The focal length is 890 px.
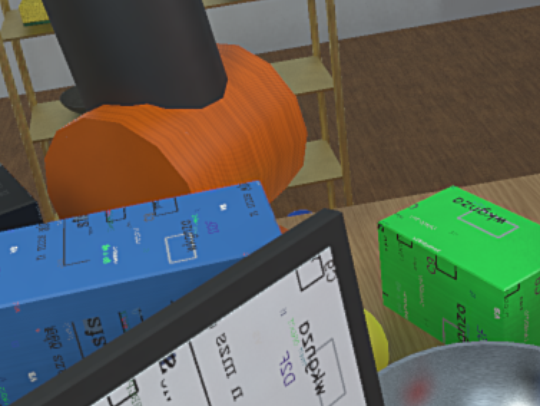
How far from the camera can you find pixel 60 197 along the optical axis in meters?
0.514

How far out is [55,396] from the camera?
0.219 m

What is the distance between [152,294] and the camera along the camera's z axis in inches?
11.38

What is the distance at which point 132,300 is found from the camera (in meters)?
0.289

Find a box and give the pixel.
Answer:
(480, 273)

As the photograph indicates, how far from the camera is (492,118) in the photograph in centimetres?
265.6

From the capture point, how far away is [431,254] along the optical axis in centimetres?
50.3

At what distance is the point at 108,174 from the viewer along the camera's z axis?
19.05 inches

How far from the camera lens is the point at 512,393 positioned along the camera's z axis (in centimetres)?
44.8
